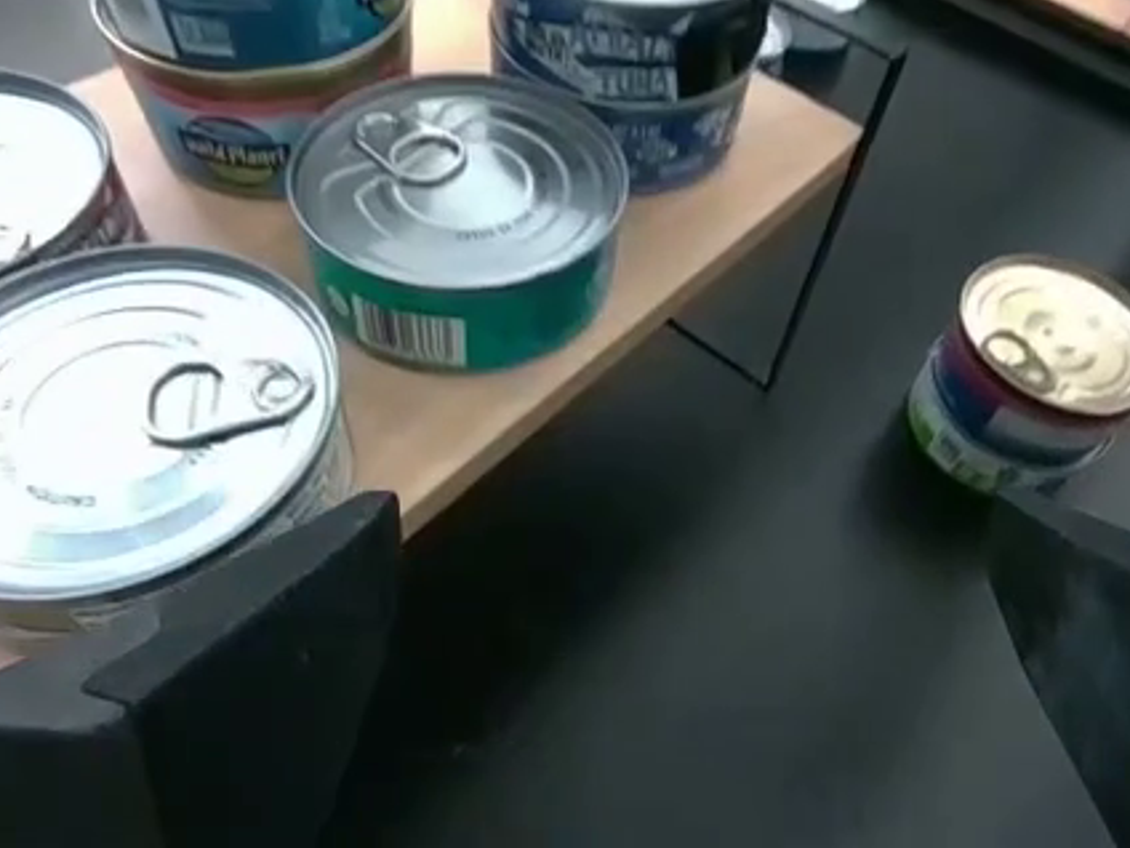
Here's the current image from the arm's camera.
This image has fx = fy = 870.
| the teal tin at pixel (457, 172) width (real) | 8 centimetres |
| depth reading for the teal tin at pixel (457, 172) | 22 centimetres |
